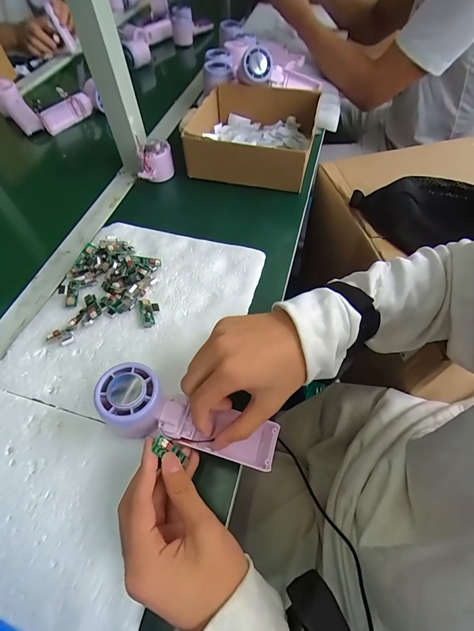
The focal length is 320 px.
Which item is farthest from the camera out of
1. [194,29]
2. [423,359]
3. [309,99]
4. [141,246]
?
[194,29]

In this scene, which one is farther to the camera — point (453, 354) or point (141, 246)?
point (141, 246)

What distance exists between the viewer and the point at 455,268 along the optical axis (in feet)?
1.031

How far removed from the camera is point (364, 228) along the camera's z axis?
48.3cm

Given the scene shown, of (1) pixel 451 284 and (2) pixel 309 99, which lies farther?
(2) pixel 309 99

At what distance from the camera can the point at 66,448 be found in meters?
0.309

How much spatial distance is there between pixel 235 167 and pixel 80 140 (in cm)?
42.8

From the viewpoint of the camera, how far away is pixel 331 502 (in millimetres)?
390

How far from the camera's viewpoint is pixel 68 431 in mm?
318

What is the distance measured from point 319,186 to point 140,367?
46.6cm

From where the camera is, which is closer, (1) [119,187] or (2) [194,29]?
(1) [119,187]

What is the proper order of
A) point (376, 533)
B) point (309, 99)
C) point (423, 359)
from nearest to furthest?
point (376, 533), point (423, 359), point (309, 99)

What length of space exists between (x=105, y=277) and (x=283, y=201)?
0.314 m

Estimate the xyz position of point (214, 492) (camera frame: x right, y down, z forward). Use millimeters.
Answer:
(-24, 190, 347)

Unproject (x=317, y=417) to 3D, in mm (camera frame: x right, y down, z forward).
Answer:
(119, 152, 479)

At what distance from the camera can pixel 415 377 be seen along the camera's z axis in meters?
0.435

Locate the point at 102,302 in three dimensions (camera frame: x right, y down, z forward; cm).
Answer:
(-16.5, -1.6, 39.6)

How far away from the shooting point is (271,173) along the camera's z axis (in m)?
0.504

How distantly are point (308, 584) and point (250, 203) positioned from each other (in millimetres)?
509

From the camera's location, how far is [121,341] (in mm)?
374

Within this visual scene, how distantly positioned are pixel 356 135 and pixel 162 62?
0.615 m

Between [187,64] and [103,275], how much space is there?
2.744 ft

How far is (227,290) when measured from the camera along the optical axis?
41.1 centimetres
